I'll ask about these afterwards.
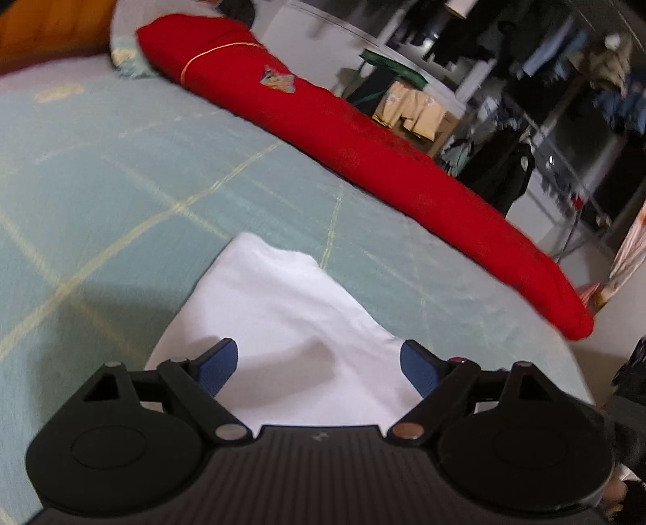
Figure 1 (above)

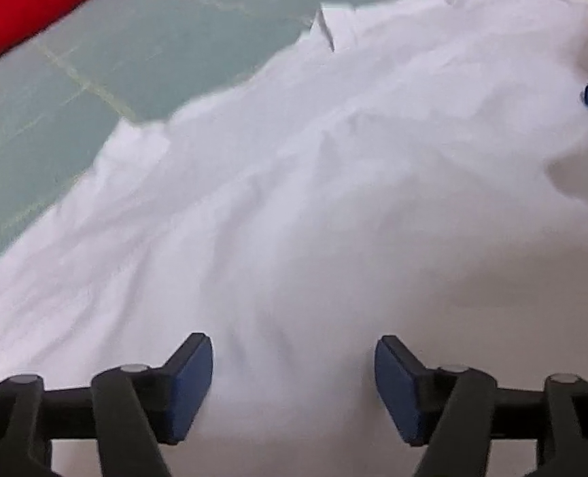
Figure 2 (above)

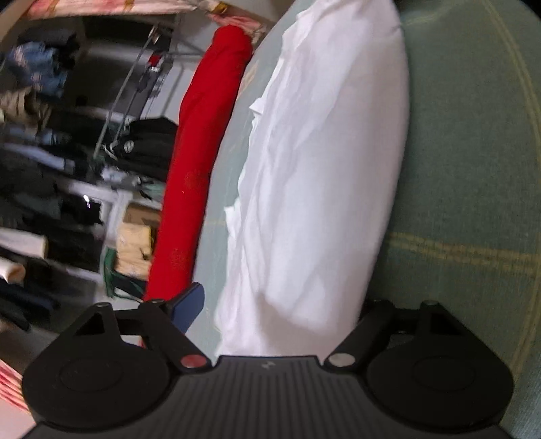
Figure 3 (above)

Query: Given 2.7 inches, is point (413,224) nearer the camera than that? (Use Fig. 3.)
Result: No.
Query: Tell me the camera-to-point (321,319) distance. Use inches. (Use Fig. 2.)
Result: About 7.3 inches.
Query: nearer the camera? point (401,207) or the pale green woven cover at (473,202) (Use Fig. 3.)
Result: The pale green woven cover at (473,202).
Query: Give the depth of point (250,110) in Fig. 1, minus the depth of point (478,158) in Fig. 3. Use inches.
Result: 20.5 inches.
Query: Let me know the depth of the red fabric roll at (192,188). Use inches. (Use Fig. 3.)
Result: About 21.9 inches.
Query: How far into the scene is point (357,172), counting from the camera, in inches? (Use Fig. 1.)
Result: About 23.7 inches.
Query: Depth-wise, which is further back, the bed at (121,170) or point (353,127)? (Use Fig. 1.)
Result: Point (353,127).
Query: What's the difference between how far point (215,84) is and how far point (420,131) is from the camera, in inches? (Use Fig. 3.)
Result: About 19.0 inches.
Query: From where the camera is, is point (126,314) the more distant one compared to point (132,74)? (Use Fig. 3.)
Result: No.
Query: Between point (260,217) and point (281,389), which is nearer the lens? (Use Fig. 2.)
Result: Point (281,389).
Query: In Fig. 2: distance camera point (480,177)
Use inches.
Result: About 8.5 inches.
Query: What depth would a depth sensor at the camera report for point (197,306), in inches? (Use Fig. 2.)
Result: About 8.0 inches.
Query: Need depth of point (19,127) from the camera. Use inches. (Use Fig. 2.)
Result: About 15.5 inches.
